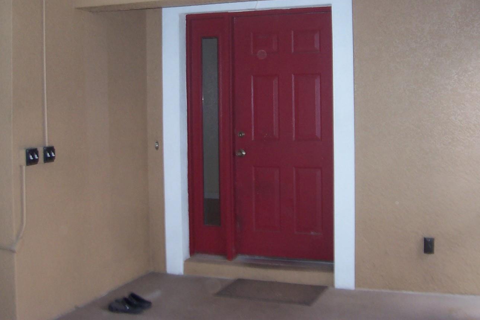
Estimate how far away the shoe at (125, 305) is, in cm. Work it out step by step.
Opposite edges: (107, 306), (143, 309)
Actual size across the line of sight: about 25.2 cm
Size in the image = sqrt((143 - 107)^2 + (309 - 306)^2) = 36 px
Focal length: about 640 px
Distance from the camera = focal length * actual size / size in the image = 640 * 25.2 / 36 = 448.0 cm
